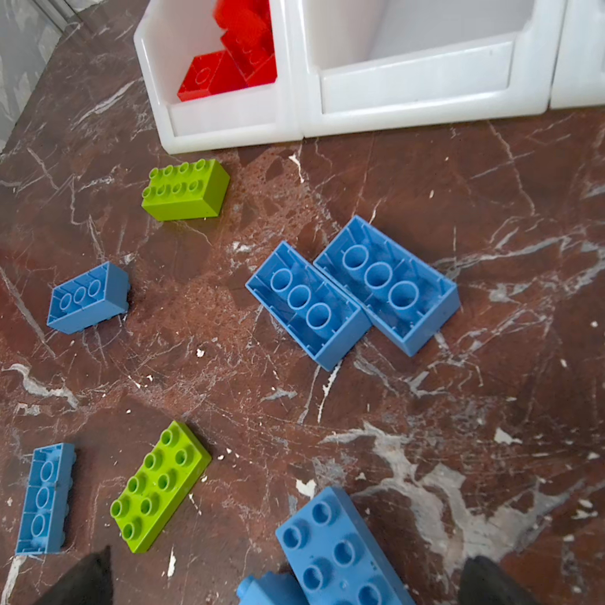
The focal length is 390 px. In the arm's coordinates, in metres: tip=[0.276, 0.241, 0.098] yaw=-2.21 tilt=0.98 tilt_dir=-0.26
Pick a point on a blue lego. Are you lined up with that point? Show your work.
Blue lego: pixel (356, 591)
Spot straight below the gripper: (363, 558)
Gap right in the image ≈ -0.003 m
Gap up in the image ≈ -0.010 m
Image right, in the arm's axes = (cos(yaw), sin(yaw)) = (cos(-2.21), sin(-2.21)) = (-0.597, -0.803)
Image up, in the arm's axes = (-sin(yaw), cos(yaw)) = (0.803, -0.597)
Move = gap right · image right + gap up · image up = -0.003 · (-0.597, -0.803) + (-0.010) · (0.803, -0.597) = (-0.006, 0.008) m
Target = tip + move = (0.276, 0.241) + (-0.006, 0.008) = (0.270, 0.249) m
Length of the move = √((-0.006)² + 0.008²) = 0.010 m
Lined up (within 0.02 m)? 0.010 < 0.02, so yes
